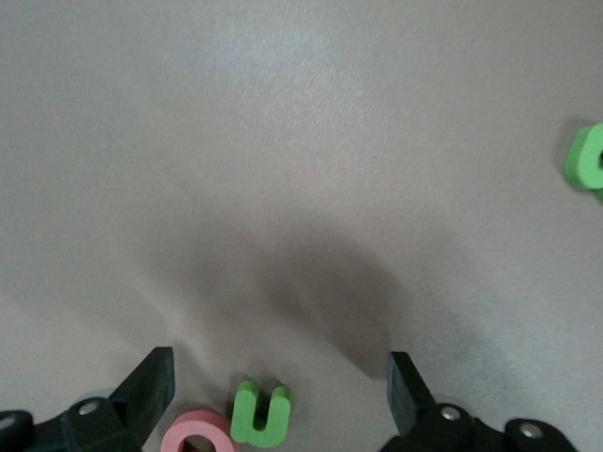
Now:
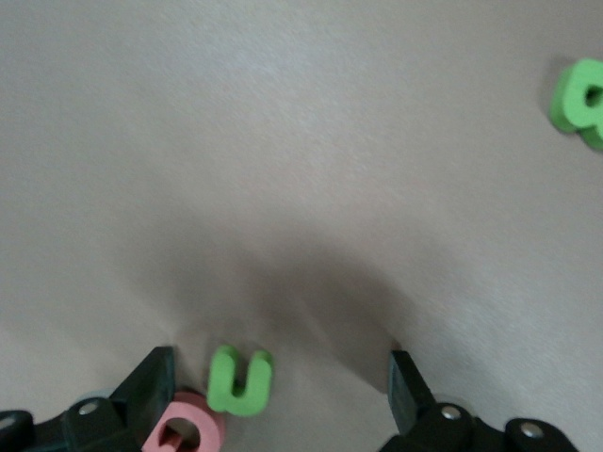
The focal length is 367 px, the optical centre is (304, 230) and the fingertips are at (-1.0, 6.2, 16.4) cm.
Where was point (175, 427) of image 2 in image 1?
[194, 443]
